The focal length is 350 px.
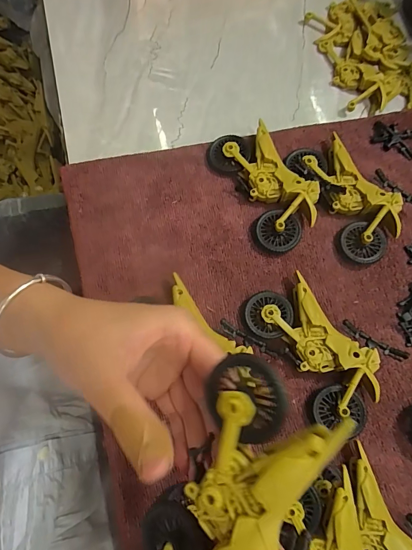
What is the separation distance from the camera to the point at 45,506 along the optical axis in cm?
27.7

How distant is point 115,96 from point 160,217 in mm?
138

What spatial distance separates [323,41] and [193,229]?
0.830 ft

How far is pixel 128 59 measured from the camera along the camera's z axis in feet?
1.173

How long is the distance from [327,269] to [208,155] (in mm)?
143

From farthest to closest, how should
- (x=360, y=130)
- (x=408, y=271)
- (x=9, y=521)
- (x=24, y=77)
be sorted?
(x=24, y=77), (x=360, y=130), (x=408, y=271), (x=9, y=521)

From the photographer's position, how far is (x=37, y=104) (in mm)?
558

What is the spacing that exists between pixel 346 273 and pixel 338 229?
0.039m

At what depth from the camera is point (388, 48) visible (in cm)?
36.8

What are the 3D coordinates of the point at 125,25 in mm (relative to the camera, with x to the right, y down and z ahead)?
(-83, -254, 372)

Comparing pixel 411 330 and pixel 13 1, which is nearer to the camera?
pixel 411 330

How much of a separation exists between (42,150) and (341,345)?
52.7 cm

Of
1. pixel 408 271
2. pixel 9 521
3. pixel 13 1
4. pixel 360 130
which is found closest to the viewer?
pixel 9 521

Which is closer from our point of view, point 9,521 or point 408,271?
point 9,521

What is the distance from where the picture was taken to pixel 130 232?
0.294 m

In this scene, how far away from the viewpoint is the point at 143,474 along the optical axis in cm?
12.5

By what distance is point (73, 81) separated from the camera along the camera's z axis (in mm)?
351

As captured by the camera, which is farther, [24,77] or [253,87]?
[24,77]

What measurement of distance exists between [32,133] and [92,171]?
1.020 feet

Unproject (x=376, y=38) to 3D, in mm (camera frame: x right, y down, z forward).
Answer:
(166, -231, 373)

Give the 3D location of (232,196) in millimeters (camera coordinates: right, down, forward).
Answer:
(22, -68, 316)

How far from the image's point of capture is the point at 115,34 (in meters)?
0.366

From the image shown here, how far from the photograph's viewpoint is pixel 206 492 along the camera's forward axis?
5.71 inches
